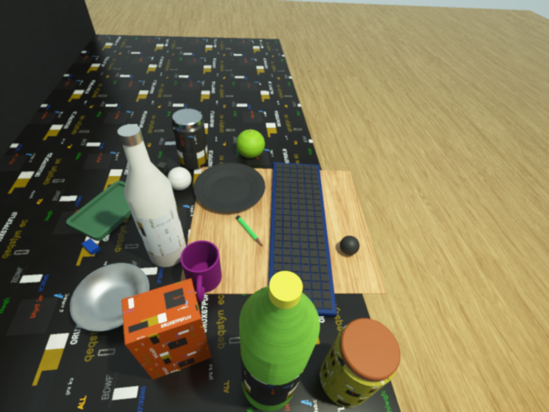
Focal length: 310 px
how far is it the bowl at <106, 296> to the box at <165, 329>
Straight line: 255 millimetres.
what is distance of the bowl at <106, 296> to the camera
Its depth is about 586 millimetres.
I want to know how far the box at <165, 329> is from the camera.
Approximately 400 millimetres.
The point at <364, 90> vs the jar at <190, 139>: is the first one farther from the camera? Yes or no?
yes
